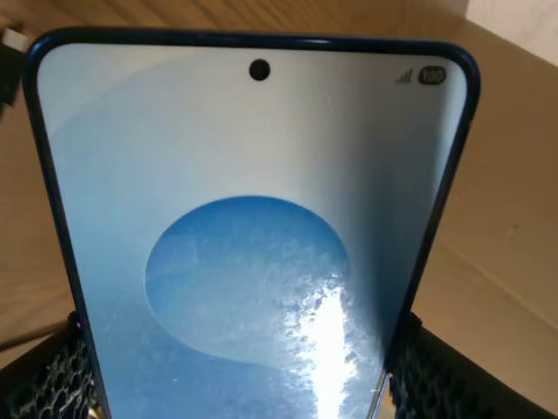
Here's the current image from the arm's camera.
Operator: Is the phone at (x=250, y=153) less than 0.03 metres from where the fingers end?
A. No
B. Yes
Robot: A
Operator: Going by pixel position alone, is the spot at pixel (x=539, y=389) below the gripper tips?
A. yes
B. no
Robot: A
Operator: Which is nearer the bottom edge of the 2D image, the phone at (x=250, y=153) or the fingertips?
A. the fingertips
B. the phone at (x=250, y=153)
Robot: A
